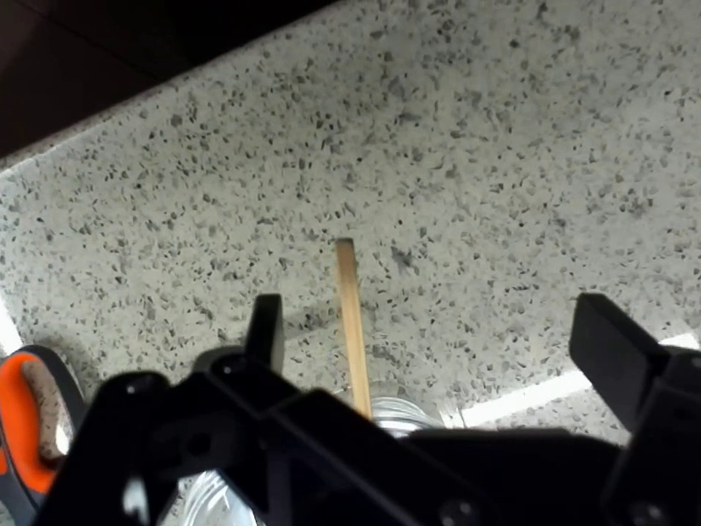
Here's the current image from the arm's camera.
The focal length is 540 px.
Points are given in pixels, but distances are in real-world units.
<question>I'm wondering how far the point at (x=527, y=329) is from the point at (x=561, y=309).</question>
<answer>18 mm</answer>
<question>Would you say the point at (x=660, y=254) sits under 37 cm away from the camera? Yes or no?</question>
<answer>yes</answer>
